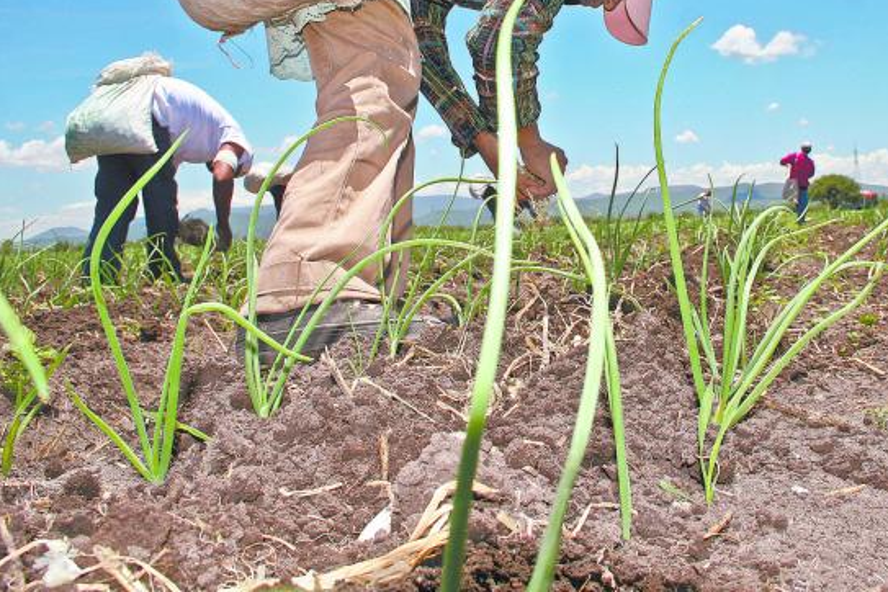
From the camera, how far is the dirty work boot at <327, 327>? Say it as you would aloud.
One hundred sixty-three centimetres.
